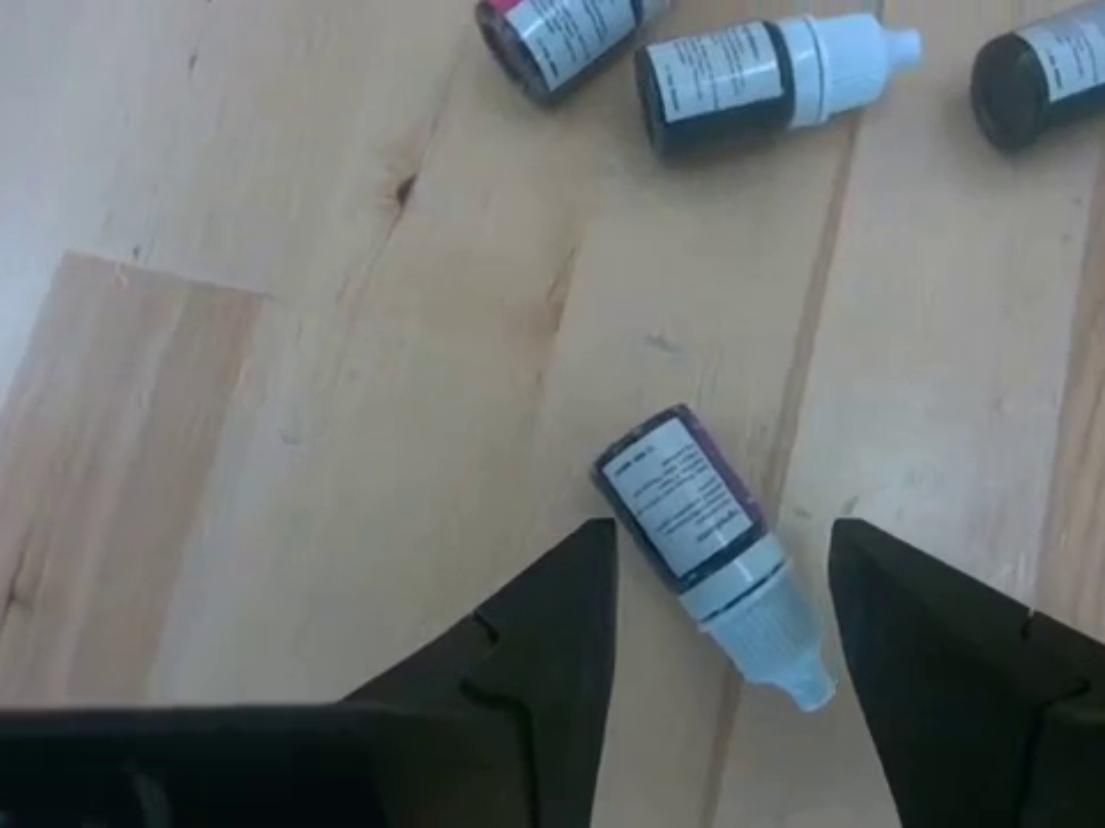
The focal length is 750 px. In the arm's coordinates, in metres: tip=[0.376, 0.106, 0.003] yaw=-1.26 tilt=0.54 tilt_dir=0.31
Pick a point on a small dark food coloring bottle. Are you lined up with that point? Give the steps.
Small dark food coloring bottle: at (675, 491)
Going straight down, the gripper lands at: (725, 544)
Gap right in the picture ≈ -0.007 m
Gap up in the picture ≈ 0.008 m
Picture right, in the arm's axes = (cos(yaw), sin(yaw)) = (cos(-1.26), sin(-1.26)) = (0.306, -0.952)
Picture up, in the arm's axes = (-sin(yaw), cos(yaw)) = (0.952, 0.306)
Move = gap right * picture right + gap up * picture up = -0.007 * (0.306, -0.952) + 0.008 * (0.952, 0.306) = (0.005, 0.009) m
New position = tip + move = (0.376, 0.106) + (0.005, 0.009) = (0.381, 0.115) m
Distance to move = sqrt(0.005^2 + 0.009^2) = 0.010 m
Lined up (within 0.02 m)? 0.010 < 0.02, so yes
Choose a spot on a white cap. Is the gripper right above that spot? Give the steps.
White cap: at (848, 54)
Going straight down, the gripper lands at: (725, 544)
Gap right in the picture ≈ 0.021 m
Gap up in the picture ≈ 0.079 m
Picture right, in the arm's axes = (cos(yaw), sin(yaw)) = (cos(-1.26), sin(-1.26)) = (0.306, -0.952)
Picture up, in the arm's axes = (-sin(yaw), cos(yaw)) = (0.952, 0.306)
Move = gap right * picture right + gap up * picture up = 0.021 * (0.306, -0.952) + 0.079 * (0.952, 0.306) = (0.082, 0.004) m
New position = tip + move = (0.376, 0.106) + (0.082, 0.004) = (0.458, 0.110) m
Distance to move = sqrt(0.082^2 + 0.004^2) = 0.082 m
Lined up (within 0.02 m)? 0.082 >= 0.02, so no
